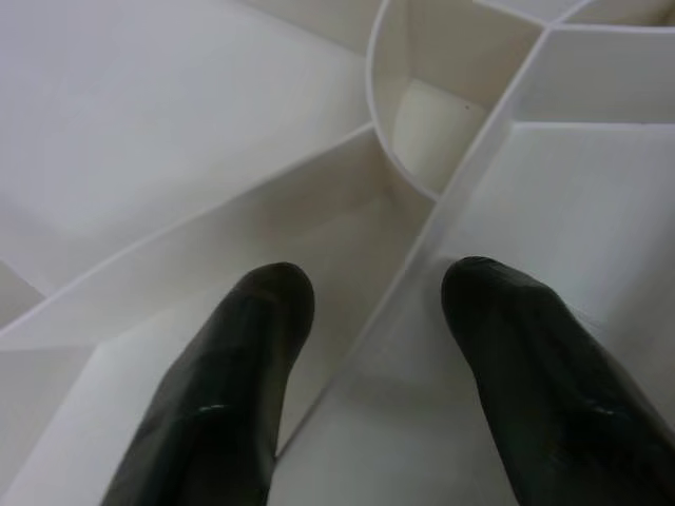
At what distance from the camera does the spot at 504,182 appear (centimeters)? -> 11.4 cm.
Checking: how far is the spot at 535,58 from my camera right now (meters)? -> 0.103 m.
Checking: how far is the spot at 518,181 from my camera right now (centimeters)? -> 11.4 cm.
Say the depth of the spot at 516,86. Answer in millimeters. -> 111 mm.
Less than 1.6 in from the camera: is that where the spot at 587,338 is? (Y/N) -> N.
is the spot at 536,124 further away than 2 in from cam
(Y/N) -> Y.
